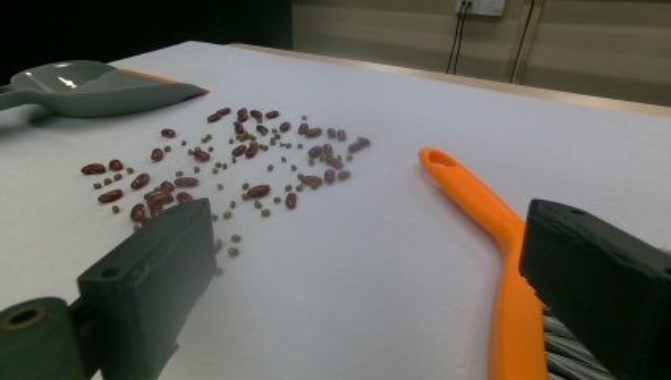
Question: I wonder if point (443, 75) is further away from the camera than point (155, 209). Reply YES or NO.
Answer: YES

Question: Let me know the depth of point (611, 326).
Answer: Depth: 6.5 cm.

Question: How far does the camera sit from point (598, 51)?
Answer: I'd say 115.5 cm.

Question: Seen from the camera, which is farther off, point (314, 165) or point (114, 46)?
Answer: Point (114, 46) is further away.

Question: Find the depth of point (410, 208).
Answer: 22.2 cm or so.

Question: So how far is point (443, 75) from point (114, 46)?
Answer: Around 79.7 cm.

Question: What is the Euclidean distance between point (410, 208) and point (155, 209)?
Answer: My estimate is 16.5 cm.

